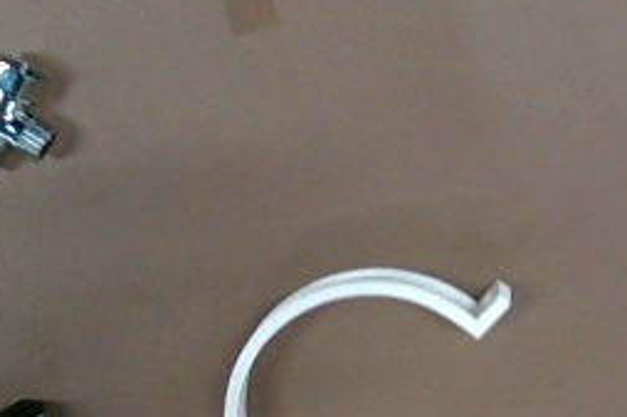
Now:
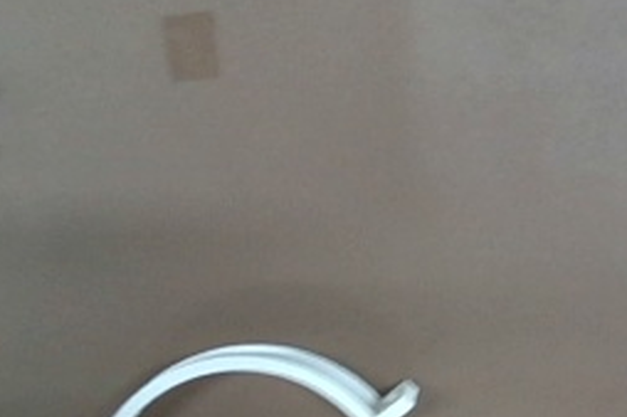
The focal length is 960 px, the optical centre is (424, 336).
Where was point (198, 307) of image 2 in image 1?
[296, 244]
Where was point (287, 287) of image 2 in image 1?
[375, 212]
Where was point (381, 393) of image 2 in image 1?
[477, 297]
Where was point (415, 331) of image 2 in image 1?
[501, 233]
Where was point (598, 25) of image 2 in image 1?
out of view
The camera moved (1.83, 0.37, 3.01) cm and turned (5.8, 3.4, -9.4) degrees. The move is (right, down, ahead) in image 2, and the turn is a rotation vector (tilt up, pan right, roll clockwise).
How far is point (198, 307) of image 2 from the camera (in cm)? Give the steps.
In image 1: (296, 244)
Lens distortion: small
Without the rotation = (296, 244) rotated by (-5.8, -3.4, 9.4) degrees = (248, 316)
Disparity in x = 248 - 198 = 50 px
Pixels from centre = 248 - 424 = -176 px
Depth = (focal length × move right - pixels from centre × move ahead) / disparity = (960 × 1.83 - (-176) × 3.01) / 50 = (1756.8 - (-529.76)) / 50 = 2286.56 / 50 = 45.7 cm
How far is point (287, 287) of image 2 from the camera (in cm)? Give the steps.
In image 1: (375, 212)
Lens distortion: small
Without the rotation = (375, 212) rotated by (-5.8, -3.4, 9.4) degrees = (331, 298)
Disparity in x = 331 - 287 = 44 px
Pixels from centre = 331 - 424 = -93 px
Depth = (focal length × move right - pixels from centre × move ahead) / disparity = (960 × 1.83 - (-93) × 3.01) / 44 = (1756.8 - (-279.93)) / 44 = 2036.73 / 44 = 46.3 cm
